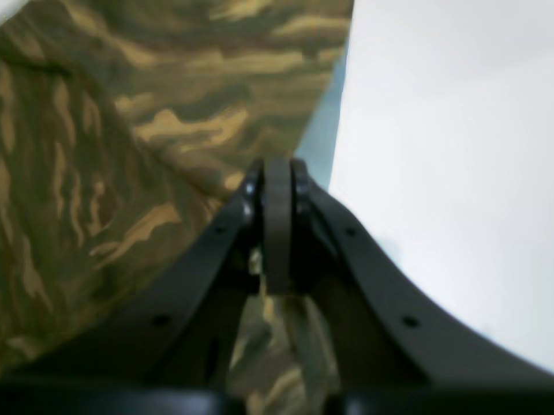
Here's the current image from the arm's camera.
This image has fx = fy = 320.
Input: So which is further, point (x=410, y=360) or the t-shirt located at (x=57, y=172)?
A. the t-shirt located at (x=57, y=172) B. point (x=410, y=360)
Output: A
